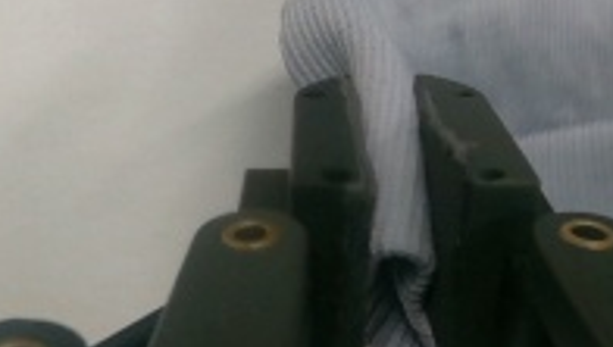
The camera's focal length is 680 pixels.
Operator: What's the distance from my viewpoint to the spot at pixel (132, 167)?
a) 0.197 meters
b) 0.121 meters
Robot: a
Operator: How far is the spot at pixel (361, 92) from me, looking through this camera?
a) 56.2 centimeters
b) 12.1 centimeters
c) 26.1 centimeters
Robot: b
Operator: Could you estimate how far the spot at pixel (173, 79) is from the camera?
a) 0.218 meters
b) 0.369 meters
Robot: a
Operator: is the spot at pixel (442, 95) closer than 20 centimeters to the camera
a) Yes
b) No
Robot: a
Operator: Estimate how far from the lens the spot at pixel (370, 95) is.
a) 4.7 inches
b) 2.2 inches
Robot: a
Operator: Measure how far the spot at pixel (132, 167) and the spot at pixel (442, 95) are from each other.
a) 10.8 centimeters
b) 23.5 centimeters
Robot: a
